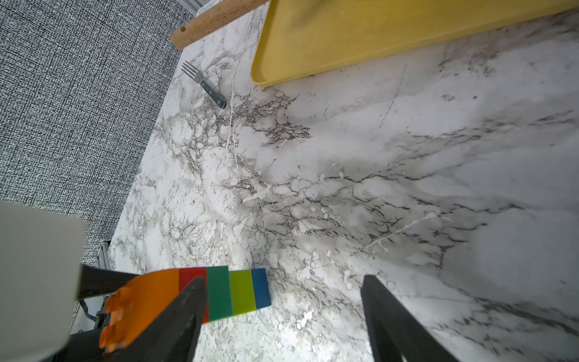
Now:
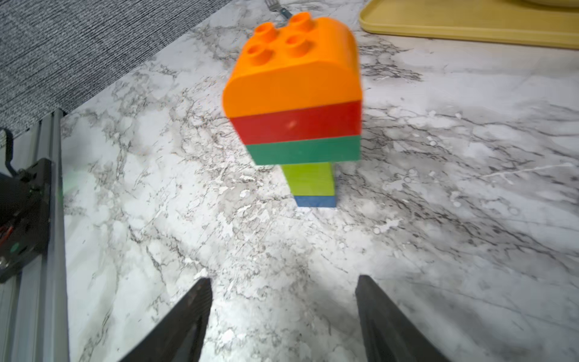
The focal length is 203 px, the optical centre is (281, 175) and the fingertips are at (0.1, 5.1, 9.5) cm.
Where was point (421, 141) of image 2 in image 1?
[317, 216]
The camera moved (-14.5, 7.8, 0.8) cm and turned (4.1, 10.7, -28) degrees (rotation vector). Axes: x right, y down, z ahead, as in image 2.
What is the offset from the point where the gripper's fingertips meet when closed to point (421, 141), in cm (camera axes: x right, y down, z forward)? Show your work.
Match in image 1: (317, 216)
Lens distortion: small
With the camera's turn undone = (317, 216) rotated by (-4.1, -10.7, 28) degrees = (253, 234)
Shift in x = 253 - 421 = -168 px
Pixels from centre = 253 - 281 = -28 px
Depth = (focal length · move right - pixels from centre · move ahead) / shift = (203 · (-14.5) - (-28) · 0.8) / (-168) = (-2943.5 - (-22.4)) / (-168) = -2921.1 / (-168) = 17.4 cm
Right of the camera ≈ 12.0 cm
Down from the camera ≈ -2.7 cm
From the fingertips = (right, down, depth) - fingertips = (12.0, -2.7, 17.4) - (0.1, 5.1, 9.5) = (11.9, -7.8, 7.9) cm
If I closed now, would that point be between the fingertips? no
